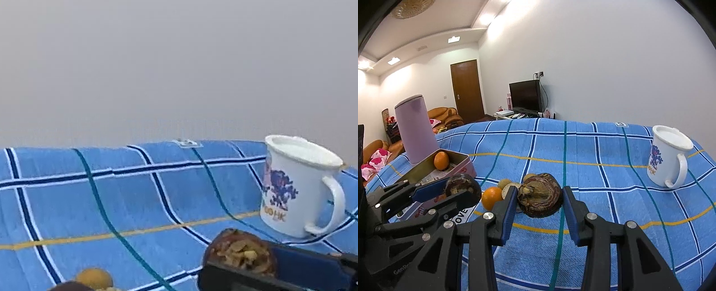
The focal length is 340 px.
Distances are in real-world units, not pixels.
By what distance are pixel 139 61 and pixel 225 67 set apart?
326 mm

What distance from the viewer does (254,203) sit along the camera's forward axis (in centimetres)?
44.2

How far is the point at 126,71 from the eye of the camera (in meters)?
1.326

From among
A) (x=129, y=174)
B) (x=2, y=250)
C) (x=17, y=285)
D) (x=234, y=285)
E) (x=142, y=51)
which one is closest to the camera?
(x=234, y=285)

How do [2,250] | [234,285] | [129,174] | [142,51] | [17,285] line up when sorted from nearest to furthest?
[234,285] → [17,285] → [2,250] → [129,174] → [142,51]

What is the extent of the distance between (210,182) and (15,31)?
4.111 feet

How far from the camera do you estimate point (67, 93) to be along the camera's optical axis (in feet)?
4.448

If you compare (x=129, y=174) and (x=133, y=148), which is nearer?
(x=129, y=174)

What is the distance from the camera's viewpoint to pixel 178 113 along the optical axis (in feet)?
4.426

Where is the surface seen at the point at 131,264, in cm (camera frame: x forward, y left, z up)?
(27.4, 3.8, -10.0)

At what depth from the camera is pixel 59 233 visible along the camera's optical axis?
0.949ft

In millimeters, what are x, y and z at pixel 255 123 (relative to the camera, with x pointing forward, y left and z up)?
(1332, -306, 96)

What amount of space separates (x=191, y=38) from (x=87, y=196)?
1.063 metres

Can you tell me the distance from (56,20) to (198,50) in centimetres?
57.4

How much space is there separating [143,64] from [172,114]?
22.3 cm

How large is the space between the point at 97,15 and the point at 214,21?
1.475 ft

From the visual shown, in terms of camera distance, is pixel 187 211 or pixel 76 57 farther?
pixel 76 57

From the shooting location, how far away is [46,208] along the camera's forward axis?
0.309 m

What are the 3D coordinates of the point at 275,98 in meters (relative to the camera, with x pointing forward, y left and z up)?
(1.305, -0.384, 0.196)

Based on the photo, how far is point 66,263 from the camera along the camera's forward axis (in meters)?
0.256

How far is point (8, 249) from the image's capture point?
251mm

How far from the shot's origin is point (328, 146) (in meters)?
1.324

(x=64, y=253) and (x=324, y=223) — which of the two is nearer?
(x=64, y=253)
